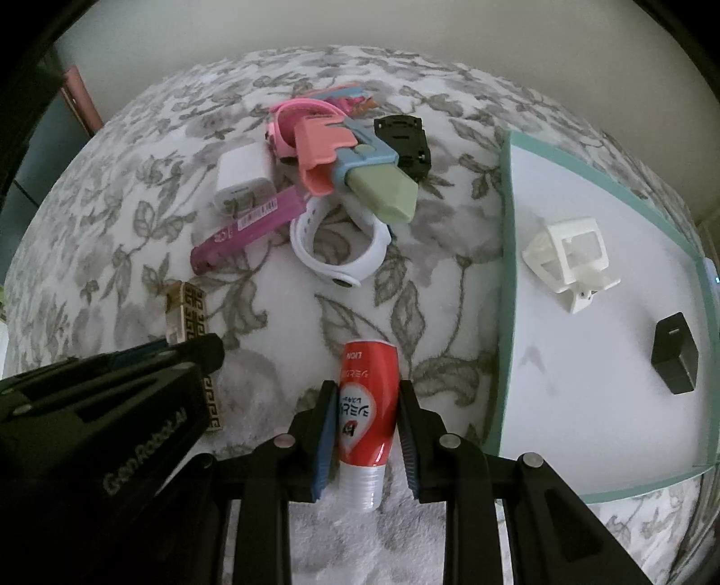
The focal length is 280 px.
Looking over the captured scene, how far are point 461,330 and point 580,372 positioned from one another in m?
0.080

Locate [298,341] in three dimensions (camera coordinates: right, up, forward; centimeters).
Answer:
(-3.4, -1.2, 13.7)

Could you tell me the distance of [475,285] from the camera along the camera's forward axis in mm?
145

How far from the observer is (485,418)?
12.2 cm

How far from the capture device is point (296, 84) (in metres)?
0.237

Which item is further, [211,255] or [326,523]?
[211,255]

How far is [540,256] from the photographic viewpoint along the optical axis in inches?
5.40

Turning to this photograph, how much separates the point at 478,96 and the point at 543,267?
0.793 feet

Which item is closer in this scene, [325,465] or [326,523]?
[325,465]

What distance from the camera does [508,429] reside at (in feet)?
0.382

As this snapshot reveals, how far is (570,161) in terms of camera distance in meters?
0.151

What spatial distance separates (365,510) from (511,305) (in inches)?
4.55

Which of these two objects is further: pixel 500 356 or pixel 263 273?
pixel 263 273

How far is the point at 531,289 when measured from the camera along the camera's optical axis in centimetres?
14.0

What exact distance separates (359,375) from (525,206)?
0.529ft

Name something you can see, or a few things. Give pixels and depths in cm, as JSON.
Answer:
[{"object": "teal-rimmed tray", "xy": [506, 315], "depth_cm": 12.0}]

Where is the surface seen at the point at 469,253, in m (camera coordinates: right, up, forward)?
(0.061, 0.038, 0.152)

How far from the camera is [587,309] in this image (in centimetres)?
13.5
